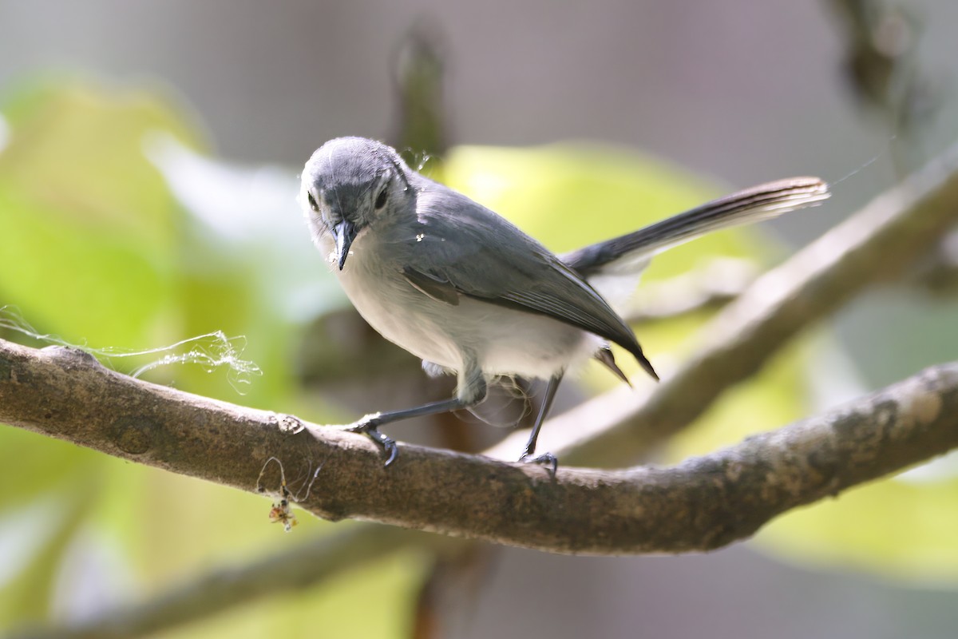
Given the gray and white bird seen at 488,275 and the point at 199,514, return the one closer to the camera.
The gray and white bird seen at 488,275
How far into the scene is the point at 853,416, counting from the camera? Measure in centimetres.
24.7 cm
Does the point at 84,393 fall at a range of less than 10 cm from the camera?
No
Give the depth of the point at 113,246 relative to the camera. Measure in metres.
0.299 m
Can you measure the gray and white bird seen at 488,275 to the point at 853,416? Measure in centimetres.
7.9 cm
